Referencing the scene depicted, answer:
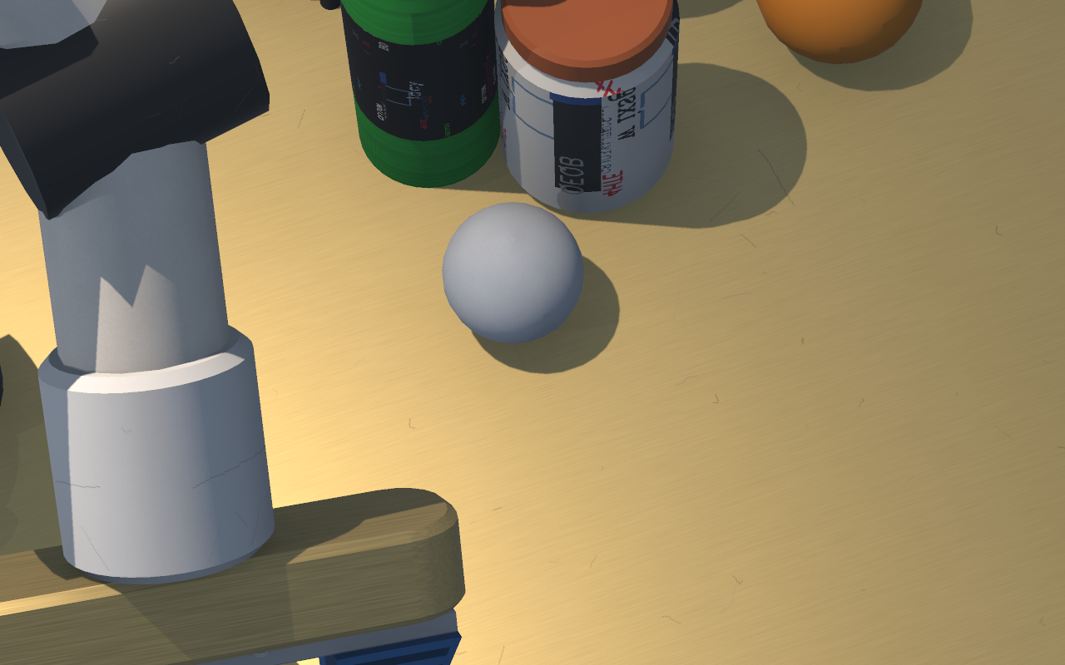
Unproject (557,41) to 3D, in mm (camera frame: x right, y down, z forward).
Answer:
(9, -111, 1173)

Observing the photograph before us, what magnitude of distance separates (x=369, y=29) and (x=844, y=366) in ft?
0.78

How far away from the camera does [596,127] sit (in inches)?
47.50

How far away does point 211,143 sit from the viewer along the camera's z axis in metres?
1.29

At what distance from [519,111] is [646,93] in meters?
0.05

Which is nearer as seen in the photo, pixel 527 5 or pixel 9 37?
pixel 9 37

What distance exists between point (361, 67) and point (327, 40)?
0.342 feet

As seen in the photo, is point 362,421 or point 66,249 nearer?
point 66,249

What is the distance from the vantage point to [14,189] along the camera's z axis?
1.29 metres

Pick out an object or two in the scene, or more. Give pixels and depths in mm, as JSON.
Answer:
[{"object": "ball", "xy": [512, 273], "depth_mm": 1205}]

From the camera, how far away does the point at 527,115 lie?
3.987 ft

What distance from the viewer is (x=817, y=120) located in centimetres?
129.4

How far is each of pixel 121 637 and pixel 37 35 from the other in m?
0.15

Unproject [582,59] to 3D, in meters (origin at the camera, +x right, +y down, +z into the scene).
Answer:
(0.019, -0.104, 1.170)

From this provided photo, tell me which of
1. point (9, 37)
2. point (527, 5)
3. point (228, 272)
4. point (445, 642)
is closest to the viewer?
point (9, 37)

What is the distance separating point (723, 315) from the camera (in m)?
1.26

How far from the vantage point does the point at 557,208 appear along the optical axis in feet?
4.17

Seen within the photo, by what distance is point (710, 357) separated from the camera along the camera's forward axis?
1248mm
